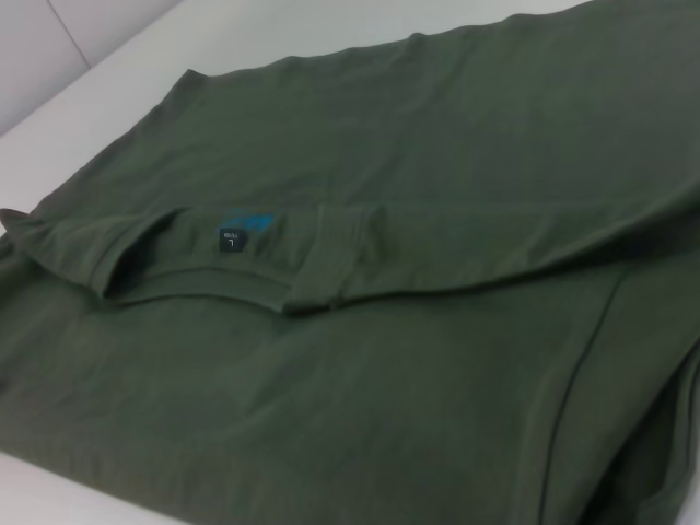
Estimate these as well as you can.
Query: Is it the case that the label @ 232,241 is closer to the camera than pixel 287,491? Answer yes or no.
Result: no
Query: Give me the range from the camera to the shirt @ 438,164.
Result: The camera sees the shirt @ 438,164 at a depth of 396 mm.
Query: Of pixel 331,259 and pixel 352,130, which is a longer way from the camera?
Result: As for pixel 331,259 and pixel 352,130, the farther away is pixel 352,130.
Query: How far away from the viewer does pixel 202,343 sit?
Result: The camera is separated from pixel 202,343 by 343 mm.
Query: Give an estimate of the distance between the label @ 232,241 and pixel 287,491.
Result: In the real scene, the label @ 232,241 and pixel 287,491 are separated by 199 mm, point to point.
Query: What is the distance between the camera and pixel 418,272?
Result: The depth of pixel 418,272 is 320 mm.
